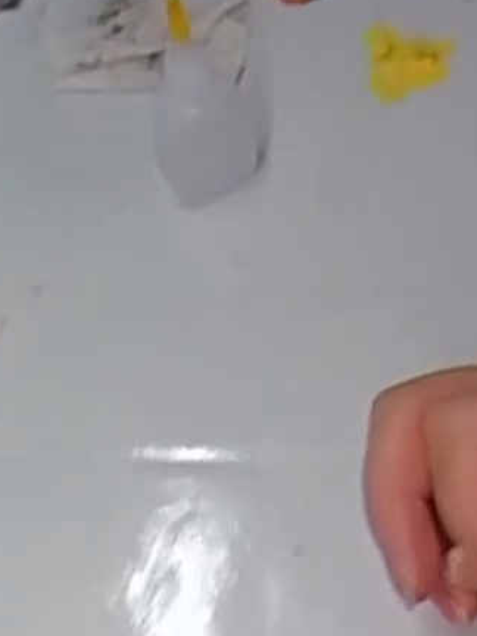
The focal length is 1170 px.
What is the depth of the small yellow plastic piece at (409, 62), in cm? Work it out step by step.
Edge pixels: (368, 51), (453, 51)
Physical size ≈ 3.3 cm
Apparent size = 453 − 368 = 85 px
Depth = focal length × physical size ÷ apparent size = 1170 × 3.3 ÷ 85 = 45.4 cm
